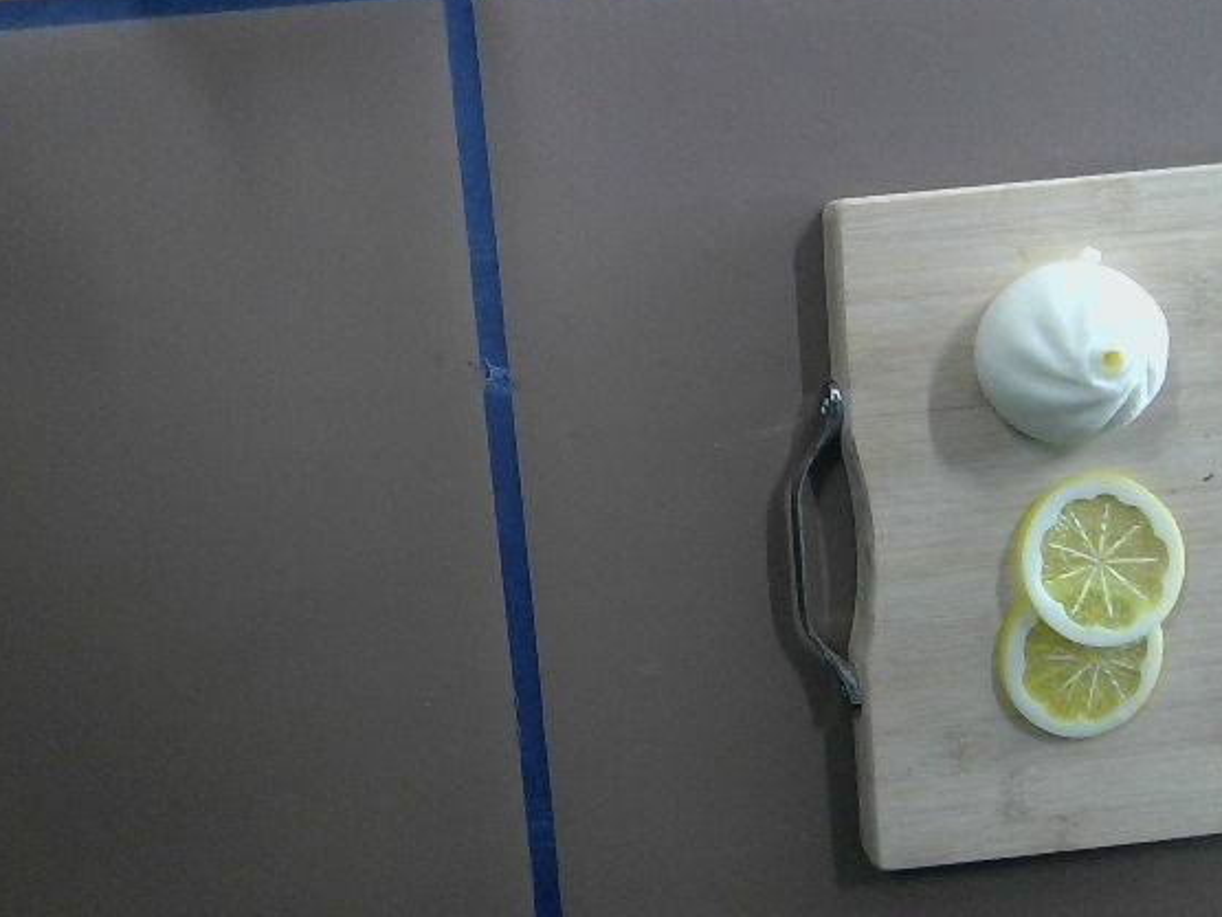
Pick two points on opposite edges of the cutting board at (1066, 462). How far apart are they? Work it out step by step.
Physical size ≈ 23.4 cm
Opposite edges: (1048, 182), (1092, 845)
Apparent size = sqrt((1092 - 1048)^2 + (845 - 182)^2) = 664 px
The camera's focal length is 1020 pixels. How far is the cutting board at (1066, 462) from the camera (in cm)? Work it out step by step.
Distance = focal length * physical size / apparent size = 1020 * 23.4 / 664 = 35.9 cm
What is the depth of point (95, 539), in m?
0.352
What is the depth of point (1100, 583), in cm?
34.7
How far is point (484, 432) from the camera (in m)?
0.355
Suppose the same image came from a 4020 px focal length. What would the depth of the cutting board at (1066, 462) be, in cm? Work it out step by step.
Distance = focal length * physical size / apparent size = 4020 * 23.4 / 664 = 141.7 cm
